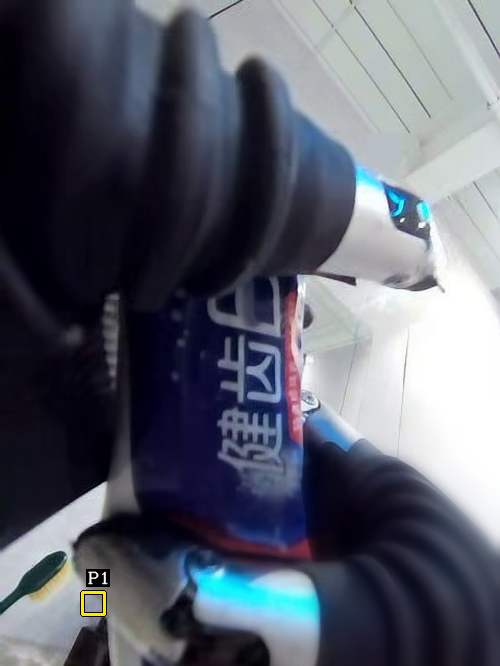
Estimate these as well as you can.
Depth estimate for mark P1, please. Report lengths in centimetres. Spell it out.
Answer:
Forty-three centimetres.
